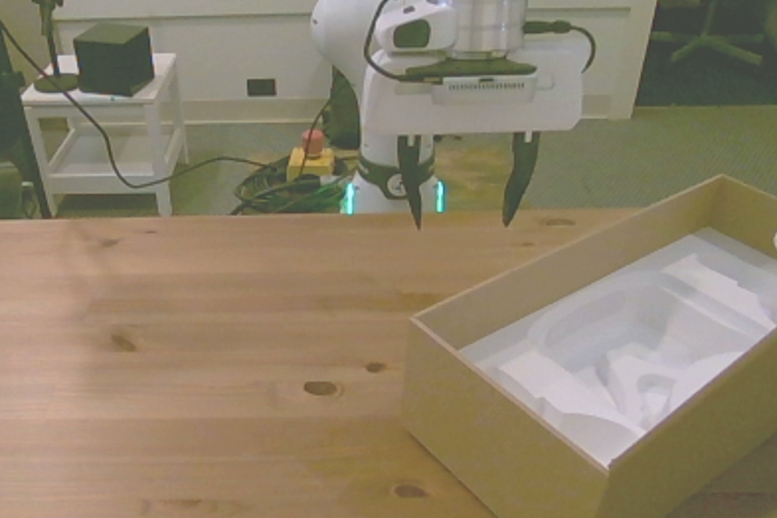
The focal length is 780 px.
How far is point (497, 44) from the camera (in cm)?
65.3
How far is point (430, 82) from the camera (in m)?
0.70
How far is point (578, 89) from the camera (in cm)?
69.3
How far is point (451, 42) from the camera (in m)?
0.66
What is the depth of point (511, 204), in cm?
75.6
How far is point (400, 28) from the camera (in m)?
0.67
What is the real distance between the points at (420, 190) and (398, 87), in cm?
10.6
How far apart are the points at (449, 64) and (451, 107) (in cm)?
4.0
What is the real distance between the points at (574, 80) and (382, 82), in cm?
17.0
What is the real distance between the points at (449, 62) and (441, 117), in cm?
5.0
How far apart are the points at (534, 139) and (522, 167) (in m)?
0.03
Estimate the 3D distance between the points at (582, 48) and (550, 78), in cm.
3.8
